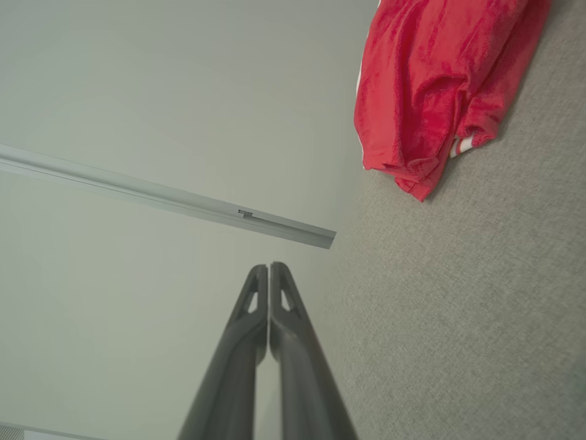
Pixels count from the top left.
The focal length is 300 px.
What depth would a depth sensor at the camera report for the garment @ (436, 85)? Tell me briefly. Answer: Somewhere near 22.3 cm.
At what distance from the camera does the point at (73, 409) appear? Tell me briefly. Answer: Maybe 92.5 cm.
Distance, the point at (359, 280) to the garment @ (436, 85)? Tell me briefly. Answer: Best guess: 19.1 cm.
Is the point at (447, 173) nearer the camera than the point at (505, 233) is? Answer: no
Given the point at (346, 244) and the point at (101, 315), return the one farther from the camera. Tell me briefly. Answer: The point at (101, 315) is further away.
